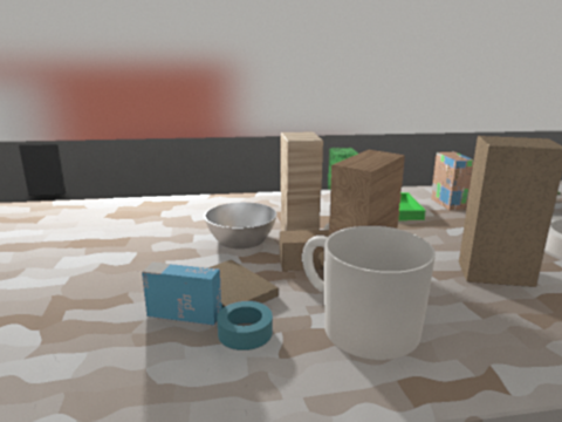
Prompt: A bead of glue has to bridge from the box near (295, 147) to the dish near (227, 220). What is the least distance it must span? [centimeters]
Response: 1.0

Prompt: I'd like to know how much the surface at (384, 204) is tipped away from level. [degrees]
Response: 90

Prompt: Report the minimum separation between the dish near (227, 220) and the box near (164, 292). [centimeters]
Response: 12.9

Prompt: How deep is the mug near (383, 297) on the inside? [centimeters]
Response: 8.3

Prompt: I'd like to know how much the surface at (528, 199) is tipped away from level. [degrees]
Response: 90

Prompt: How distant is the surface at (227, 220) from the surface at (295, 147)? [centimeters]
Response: 15.7

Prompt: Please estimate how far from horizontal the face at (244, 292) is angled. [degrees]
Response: 0

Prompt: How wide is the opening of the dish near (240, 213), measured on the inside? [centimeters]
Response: 9.4

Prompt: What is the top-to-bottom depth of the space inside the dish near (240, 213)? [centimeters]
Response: 3.2

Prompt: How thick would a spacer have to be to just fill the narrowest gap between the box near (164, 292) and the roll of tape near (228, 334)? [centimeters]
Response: 0.7

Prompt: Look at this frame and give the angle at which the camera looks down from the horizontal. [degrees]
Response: 21

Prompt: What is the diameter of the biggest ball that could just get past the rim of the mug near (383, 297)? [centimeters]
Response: 9.2

